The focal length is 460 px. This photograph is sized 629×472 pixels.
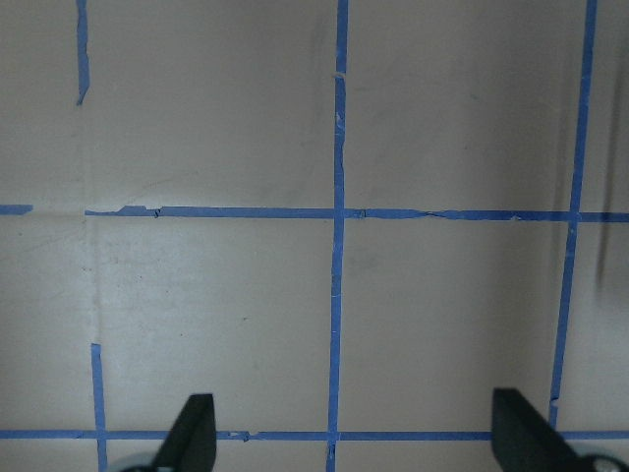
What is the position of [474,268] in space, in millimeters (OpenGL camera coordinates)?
(161, -34, -468)

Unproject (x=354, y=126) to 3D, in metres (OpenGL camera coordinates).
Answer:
(0.037, 0.107, -0.445)

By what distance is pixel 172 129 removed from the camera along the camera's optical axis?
0.442 m

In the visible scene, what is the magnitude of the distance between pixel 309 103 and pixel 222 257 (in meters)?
0.174

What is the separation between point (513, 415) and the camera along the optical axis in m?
0.129

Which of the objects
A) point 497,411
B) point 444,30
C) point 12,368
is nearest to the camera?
point 497,411

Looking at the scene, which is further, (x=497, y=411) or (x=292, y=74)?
(x=292, y=74)

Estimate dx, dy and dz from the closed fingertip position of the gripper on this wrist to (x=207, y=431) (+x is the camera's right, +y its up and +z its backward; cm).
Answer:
(-4.4, -0.1, 2.3)

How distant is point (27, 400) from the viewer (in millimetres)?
480

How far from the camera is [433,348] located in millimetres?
480

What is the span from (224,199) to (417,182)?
0.192 metres

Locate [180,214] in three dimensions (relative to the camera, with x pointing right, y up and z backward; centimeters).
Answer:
(-13.5, 2.1, -45.5)

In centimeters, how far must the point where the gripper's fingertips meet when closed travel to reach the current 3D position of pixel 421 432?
38.1

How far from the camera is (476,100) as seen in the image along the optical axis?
1.456ft

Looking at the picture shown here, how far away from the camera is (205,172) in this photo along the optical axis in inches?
17.68

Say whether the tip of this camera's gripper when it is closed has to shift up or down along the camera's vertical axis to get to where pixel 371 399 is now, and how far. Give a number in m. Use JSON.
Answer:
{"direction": "down", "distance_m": 0.117}

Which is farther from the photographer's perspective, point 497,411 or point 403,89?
point 403,89

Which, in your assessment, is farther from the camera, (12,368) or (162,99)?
(12,368)

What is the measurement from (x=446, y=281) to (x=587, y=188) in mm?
168

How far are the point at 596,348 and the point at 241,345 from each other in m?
0.375

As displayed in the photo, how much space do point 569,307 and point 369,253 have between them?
0.717ft

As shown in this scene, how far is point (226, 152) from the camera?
0.447 m

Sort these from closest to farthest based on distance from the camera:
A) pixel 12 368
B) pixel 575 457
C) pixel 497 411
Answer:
pixel 575 457, pixel 497 411, pixel 12 368

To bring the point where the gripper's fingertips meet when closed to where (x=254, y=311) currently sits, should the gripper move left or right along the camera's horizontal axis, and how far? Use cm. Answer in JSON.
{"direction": "left", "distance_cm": 7.6}

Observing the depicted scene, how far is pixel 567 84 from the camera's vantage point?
0.443 m

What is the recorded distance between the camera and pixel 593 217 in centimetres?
46.3

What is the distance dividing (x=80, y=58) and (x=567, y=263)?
521 millimetres
